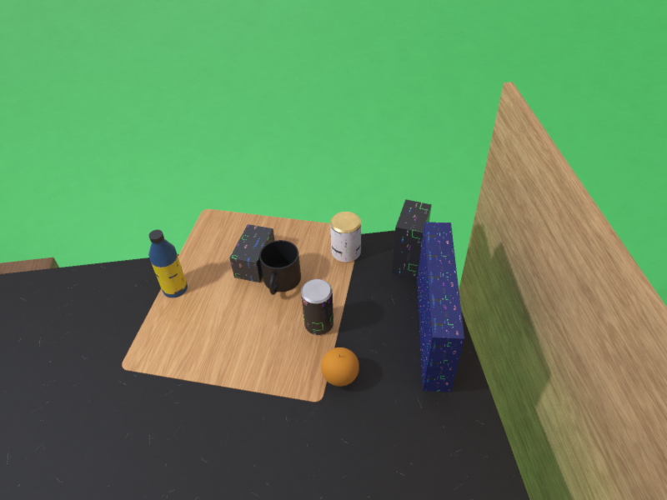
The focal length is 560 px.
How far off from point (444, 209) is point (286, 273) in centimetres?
163.4

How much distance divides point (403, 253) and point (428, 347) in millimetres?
302

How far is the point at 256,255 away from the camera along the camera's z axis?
4.301 ft

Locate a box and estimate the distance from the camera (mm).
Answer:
(438, 308), 1047 mm

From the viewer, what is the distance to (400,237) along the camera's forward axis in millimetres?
1266

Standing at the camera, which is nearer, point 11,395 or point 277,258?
point 11,395

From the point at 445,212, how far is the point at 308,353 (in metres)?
1.703

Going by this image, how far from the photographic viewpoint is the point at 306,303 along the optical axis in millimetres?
1166

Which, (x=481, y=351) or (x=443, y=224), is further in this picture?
(x=481, y=351)

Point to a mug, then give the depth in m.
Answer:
[280,258], 1.373 m

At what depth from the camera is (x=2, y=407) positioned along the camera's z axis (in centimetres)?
114.1

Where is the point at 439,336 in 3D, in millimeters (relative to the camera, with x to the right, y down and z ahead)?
(191, 155, 1004)

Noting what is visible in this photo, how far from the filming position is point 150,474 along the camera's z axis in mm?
1038

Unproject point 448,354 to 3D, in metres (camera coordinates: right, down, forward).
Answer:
(0.215, 0.195, 1.040)

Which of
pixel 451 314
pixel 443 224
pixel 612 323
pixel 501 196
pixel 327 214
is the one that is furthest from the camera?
pixel 327 214

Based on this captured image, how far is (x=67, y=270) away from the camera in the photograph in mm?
1396

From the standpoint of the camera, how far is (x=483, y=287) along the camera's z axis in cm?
147.4

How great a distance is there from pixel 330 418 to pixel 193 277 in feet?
1.645

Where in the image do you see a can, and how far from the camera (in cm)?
(318, 307), 116.2 cm

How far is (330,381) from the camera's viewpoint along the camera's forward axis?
1119mm
